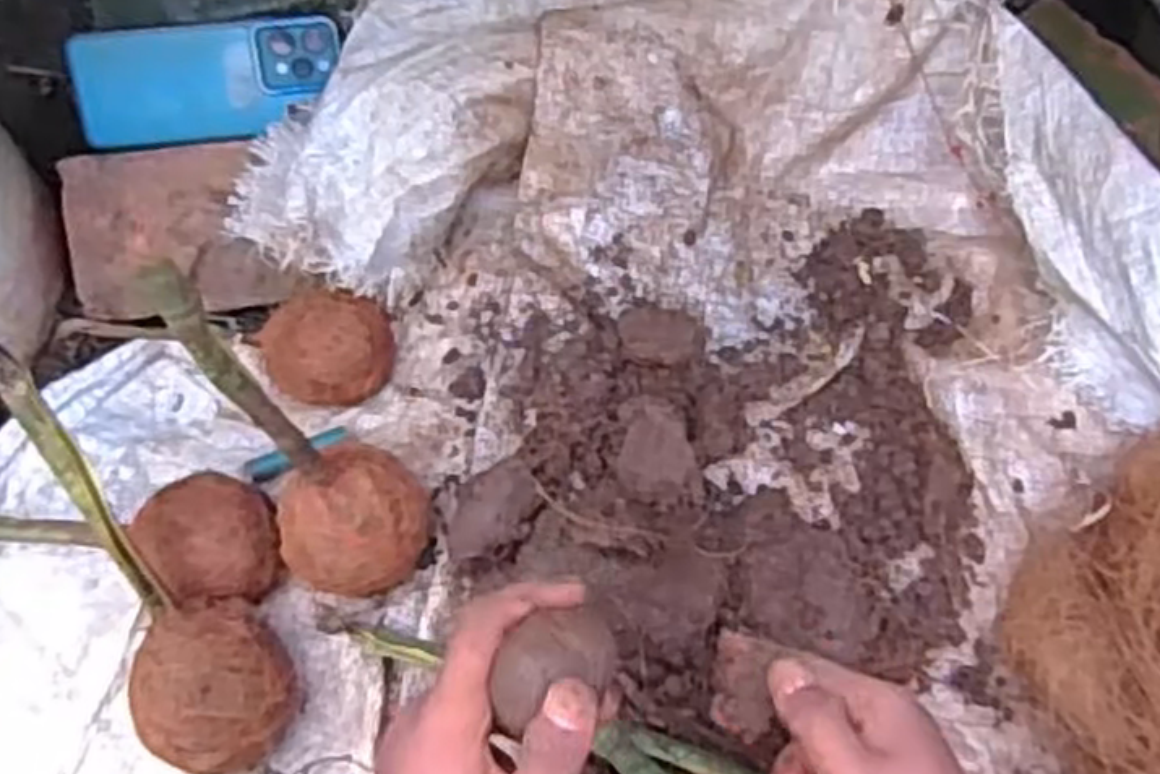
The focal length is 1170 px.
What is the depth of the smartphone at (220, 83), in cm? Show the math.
Edge pixels: (69, 80), (338, 58)
Physical span across the line of sight ≈ 17.6 cm
Span in the image = √((338 − 69)² + (80 − 58)²) = 270 px
Distance from the camera = focal length × physical span ÷ span in the image = 1170 × 17.6 ÷ 270 = 76.3 cm
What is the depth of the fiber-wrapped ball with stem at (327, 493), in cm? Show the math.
Edge pixels: (167, 262), (344, 597)
Physical span across the line of sight ≈ 18.5 cm
Span in the image = √((344 − 167)² + (597 − 262)²) = 379 px
Distance from the camera = focal length × physical span ÷ span in the image = 1170 × 18.5 ÷ 379 = 57.1 cm
